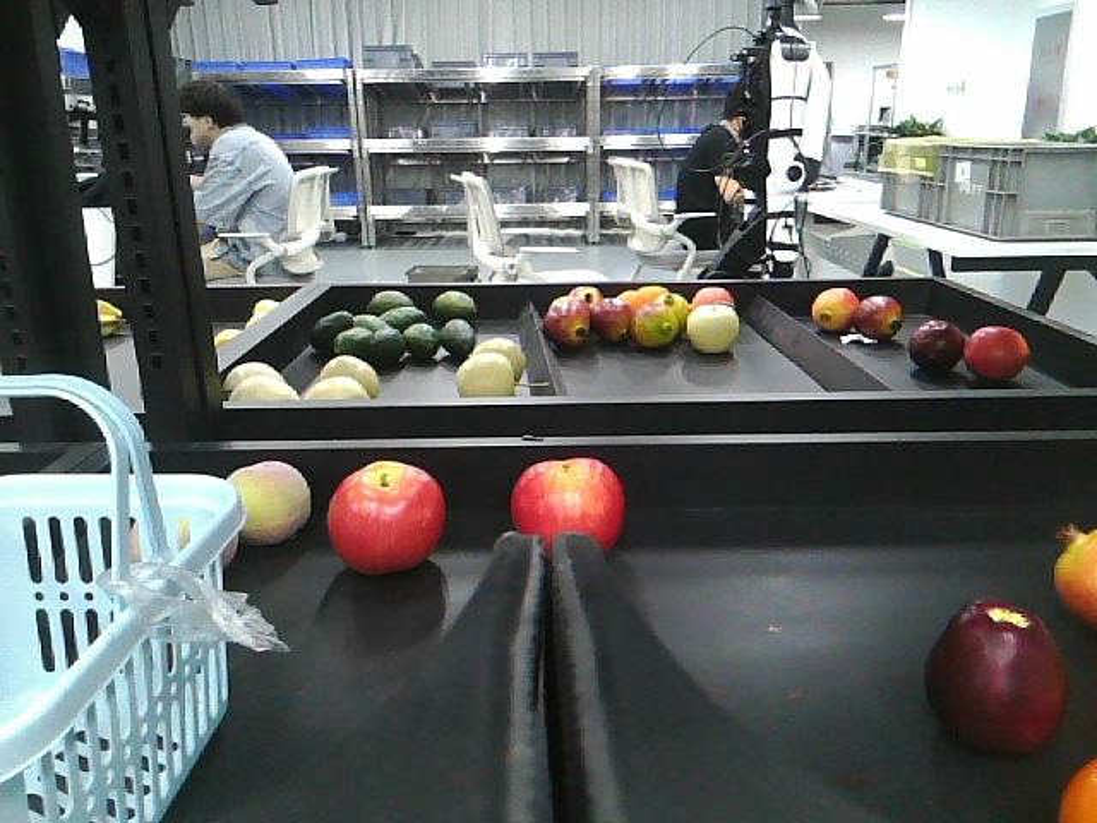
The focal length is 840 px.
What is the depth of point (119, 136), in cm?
76.0
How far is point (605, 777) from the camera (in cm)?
6.4
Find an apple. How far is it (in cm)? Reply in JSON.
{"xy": [386, 510], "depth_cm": 68.2}
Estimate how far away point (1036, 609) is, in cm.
64.9
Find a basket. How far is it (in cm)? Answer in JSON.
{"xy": [112, 707], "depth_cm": 38.9}
